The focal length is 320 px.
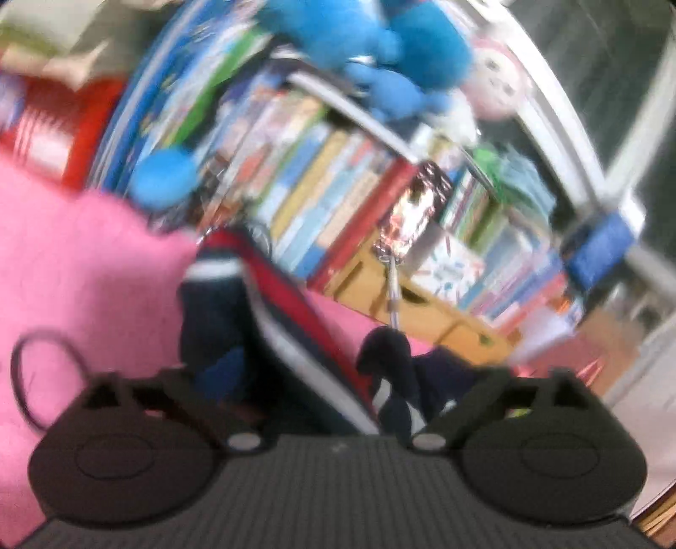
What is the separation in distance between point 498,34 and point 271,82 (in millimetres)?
435

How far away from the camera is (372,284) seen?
0.462m

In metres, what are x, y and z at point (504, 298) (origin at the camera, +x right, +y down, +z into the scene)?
(0.363, 0.055, 0.629)

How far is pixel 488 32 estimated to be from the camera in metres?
0.404

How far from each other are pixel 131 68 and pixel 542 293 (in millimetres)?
862

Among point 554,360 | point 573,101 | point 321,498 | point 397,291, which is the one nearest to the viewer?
point 321,498

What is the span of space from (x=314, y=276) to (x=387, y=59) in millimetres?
322

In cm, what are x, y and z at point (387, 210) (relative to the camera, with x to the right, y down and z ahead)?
(6.3, -8.4, 41.4)

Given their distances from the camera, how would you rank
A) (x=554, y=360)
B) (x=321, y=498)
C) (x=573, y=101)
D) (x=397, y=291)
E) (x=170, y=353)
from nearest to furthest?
1. (x=321, y=498)
2. (x=170, y=353)
3. (x=397, y=291)
4. (x=554, y=360)
5. (x=573, y=101)

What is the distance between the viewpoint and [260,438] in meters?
0.062

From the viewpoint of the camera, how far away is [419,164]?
438 millimetres

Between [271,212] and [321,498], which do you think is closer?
[321,498]

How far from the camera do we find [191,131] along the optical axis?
0.298m

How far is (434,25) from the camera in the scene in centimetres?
29.1

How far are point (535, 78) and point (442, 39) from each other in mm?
355

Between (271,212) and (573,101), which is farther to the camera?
(573,101)

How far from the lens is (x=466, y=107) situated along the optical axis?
1.482 feet

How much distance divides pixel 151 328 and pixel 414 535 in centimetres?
25.6

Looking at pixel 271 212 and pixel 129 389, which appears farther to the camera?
pixel 271 212

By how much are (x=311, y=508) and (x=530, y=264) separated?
679 mm

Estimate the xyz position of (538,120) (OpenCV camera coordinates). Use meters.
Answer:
(0.461, -0.355, 0.563)

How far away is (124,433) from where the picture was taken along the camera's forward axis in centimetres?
5.3

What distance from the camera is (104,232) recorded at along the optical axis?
10.31 inches
